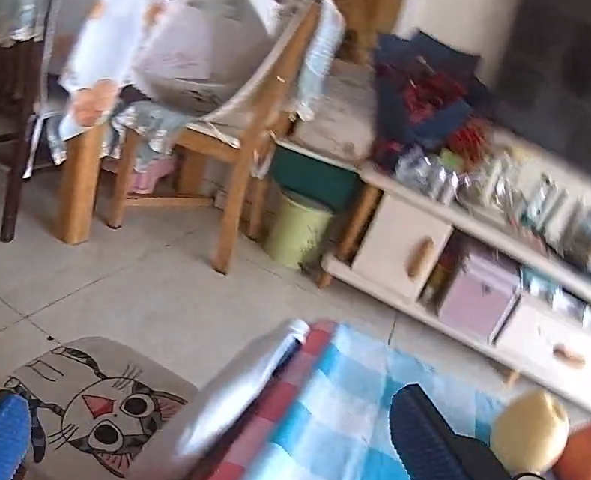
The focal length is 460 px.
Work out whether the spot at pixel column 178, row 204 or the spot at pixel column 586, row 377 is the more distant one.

the spot at pixel column 178, row 204

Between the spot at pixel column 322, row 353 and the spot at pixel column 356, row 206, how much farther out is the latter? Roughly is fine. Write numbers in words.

one hundred seven centimetres

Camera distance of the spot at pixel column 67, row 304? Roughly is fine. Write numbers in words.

one hundred five centimetres

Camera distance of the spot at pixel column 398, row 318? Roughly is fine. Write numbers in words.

one hundred fifty-six centimetres

